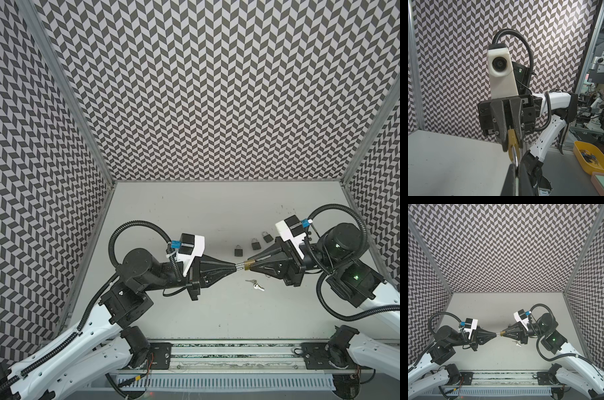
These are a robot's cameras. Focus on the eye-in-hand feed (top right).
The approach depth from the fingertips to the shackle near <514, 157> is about 1 centimeter.
